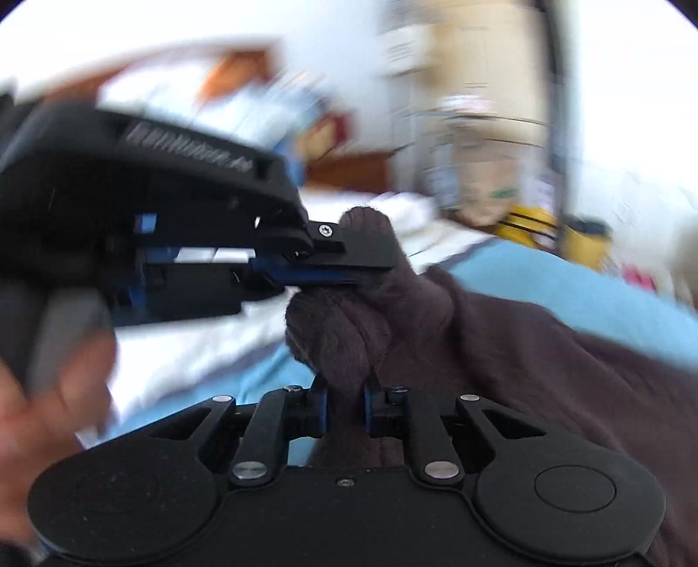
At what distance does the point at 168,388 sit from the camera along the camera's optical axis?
0.341 meters

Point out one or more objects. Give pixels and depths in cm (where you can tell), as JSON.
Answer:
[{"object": "light blue bed sheet", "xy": [589, 292], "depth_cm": 42.3}, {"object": "dark brown knitted sweater", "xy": [545, 371]}]

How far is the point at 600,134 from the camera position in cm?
106.5

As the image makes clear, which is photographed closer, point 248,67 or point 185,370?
point 185,370

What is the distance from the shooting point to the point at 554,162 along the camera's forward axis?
4.528 feet

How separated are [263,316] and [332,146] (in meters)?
1.113

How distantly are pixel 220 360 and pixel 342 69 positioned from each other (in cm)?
160.7

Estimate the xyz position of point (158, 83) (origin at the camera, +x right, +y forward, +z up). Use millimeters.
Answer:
(-497, 623, 590)

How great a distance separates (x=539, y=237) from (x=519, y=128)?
2.082 feet

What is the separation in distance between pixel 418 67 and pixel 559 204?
104.2 cm

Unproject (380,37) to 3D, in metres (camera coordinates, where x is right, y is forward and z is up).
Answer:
(0.207, 1.394, 1.506)

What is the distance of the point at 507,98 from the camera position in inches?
55.02

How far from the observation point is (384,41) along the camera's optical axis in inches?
54.09

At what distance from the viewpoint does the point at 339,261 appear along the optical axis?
0.133 metres

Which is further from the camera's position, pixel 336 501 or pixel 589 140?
pixel 589 140

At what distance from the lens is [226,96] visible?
1.839 ft

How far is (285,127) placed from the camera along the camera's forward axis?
1.948ft
